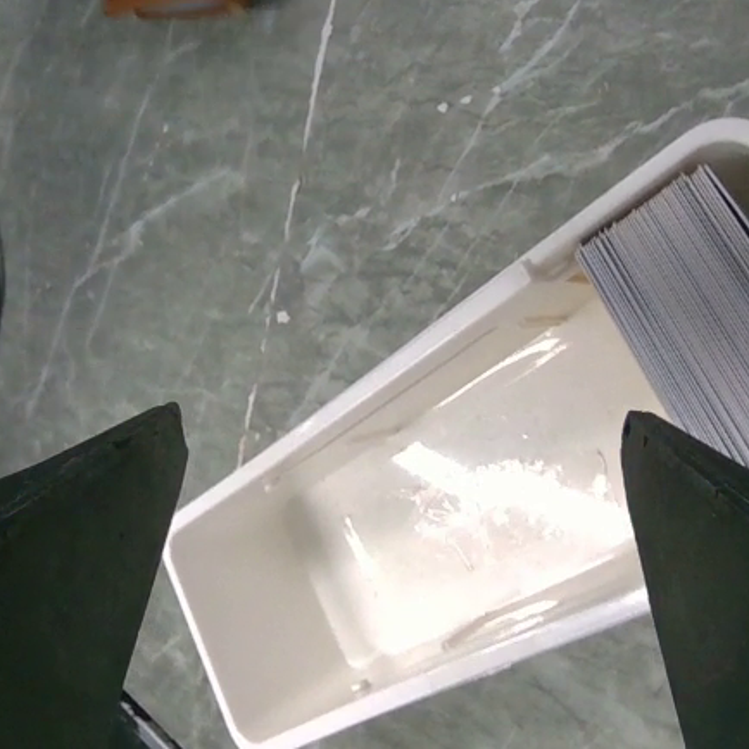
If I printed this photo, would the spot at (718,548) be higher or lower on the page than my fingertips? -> lower
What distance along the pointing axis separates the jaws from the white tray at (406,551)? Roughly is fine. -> around 0.05 m
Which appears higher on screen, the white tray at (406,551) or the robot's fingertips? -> the robot's fingertips
